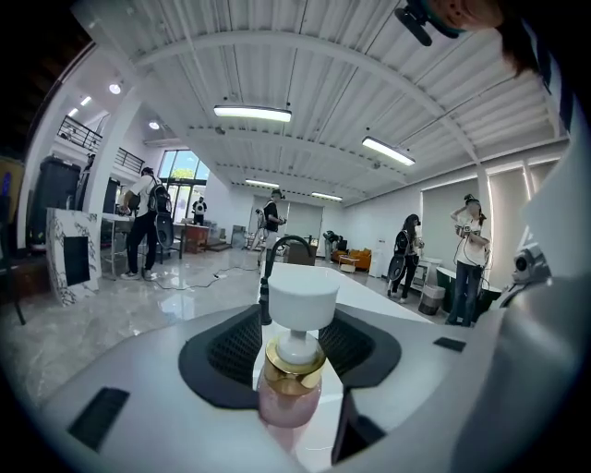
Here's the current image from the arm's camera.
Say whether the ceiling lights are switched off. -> No, the ceiling lights are on.
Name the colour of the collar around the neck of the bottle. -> The collar is gold.
I'm trying to figure out if the spot near (270, 262) or point (348, 117) is closer to the camera. Which? Reply in plain English. -> Of the spot near (270, 262) and point (348, 117), the lower depth value goes to the spot near (270, 262).
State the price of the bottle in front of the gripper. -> Can't tell from the photo.
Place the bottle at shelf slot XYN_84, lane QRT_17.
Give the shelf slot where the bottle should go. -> The bottle should go in shelf slot XYN_84.
